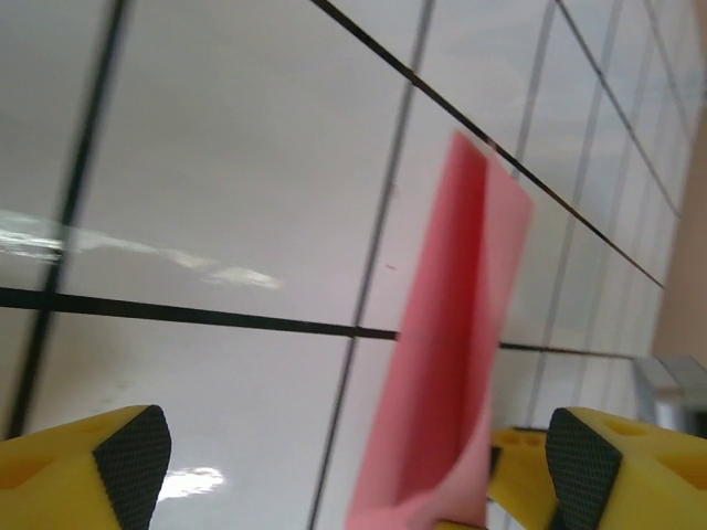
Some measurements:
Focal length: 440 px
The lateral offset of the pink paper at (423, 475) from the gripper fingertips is 0.034 m right.
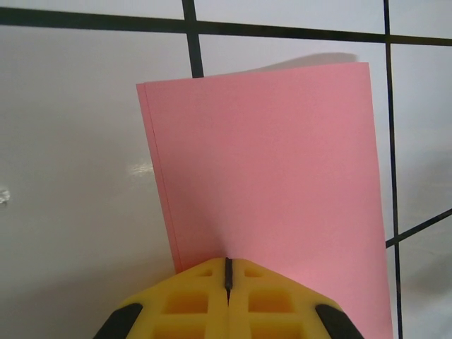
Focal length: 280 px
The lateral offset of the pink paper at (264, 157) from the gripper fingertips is 0.013 m right.
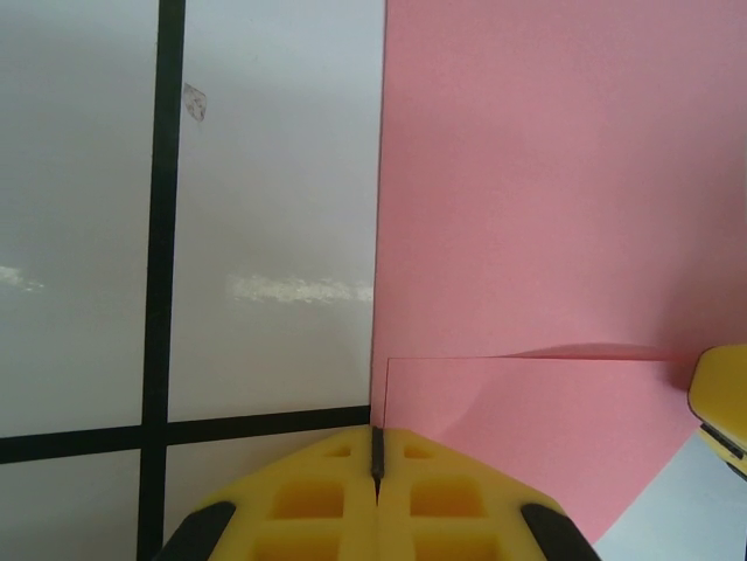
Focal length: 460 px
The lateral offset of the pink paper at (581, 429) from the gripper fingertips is 0.056 m right.
